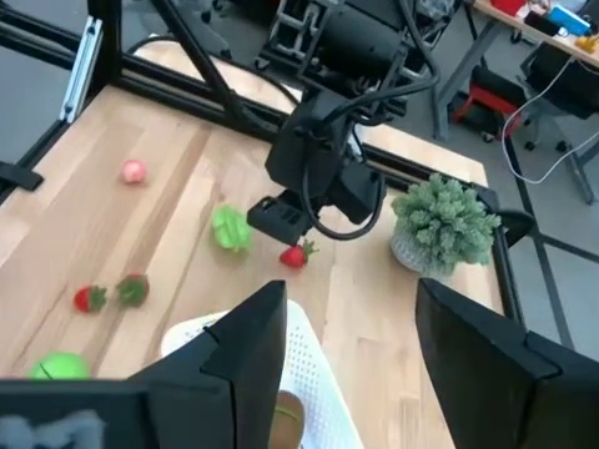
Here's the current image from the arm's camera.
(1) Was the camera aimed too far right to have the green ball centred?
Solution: yes
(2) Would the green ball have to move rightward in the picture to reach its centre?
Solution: yes
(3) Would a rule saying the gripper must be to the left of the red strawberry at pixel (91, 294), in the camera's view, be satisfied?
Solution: no
